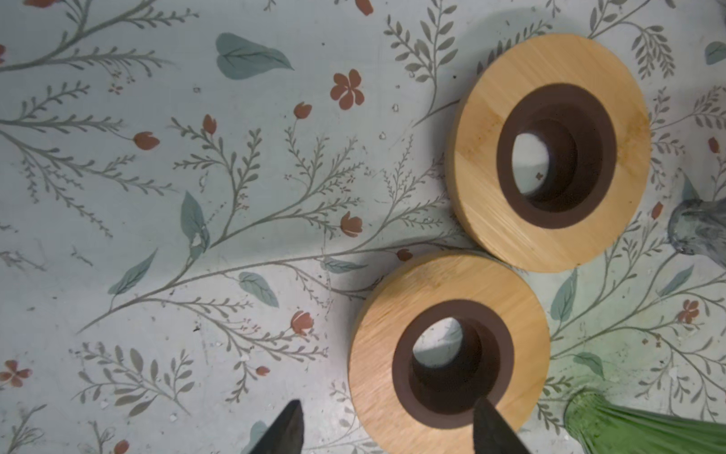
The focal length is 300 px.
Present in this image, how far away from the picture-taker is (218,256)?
0.152 metres

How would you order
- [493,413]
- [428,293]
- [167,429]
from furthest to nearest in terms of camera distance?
[167,429] → [428,293] → [493,413]

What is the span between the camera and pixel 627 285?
0.558 ft

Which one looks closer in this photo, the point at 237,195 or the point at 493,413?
the point at 493,413

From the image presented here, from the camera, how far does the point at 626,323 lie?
0.172 m

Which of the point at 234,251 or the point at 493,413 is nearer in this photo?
the point at 493,413

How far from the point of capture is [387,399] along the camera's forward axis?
0.454 ft

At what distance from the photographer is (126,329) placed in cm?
15.1

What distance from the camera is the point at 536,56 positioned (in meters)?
0.128

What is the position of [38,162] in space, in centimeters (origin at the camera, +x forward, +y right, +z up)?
(14.3, -13.8, 2.5)

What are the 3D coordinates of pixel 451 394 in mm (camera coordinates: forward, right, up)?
(149, 46, -81)

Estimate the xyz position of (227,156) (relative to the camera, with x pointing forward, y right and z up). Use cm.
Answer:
(14.9, -6.2, 3.0)

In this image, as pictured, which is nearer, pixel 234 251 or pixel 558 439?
pixel 234 251

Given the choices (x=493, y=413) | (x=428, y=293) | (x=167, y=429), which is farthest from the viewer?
(x=167, y=429)

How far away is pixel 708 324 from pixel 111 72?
35.5 centimetres

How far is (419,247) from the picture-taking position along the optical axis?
16.0 cm

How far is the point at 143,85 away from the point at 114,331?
0.106m

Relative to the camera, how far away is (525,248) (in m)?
0.137

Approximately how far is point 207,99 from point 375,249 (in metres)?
0.101

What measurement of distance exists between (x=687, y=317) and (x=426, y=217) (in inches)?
7.29

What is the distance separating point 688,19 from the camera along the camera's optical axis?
0.525ft

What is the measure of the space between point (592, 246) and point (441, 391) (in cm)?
10.1

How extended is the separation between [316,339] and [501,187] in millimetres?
115
